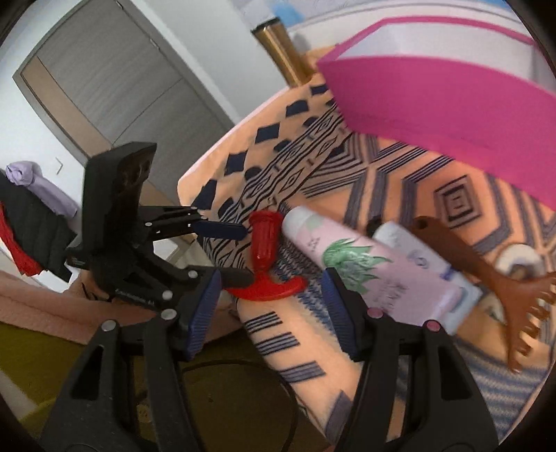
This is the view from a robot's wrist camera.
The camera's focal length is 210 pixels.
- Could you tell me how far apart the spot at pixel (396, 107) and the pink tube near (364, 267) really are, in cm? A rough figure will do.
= 15
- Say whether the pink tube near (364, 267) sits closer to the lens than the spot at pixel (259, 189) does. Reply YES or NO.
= YES.
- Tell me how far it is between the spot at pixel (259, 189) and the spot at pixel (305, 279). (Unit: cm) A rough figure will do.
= 14
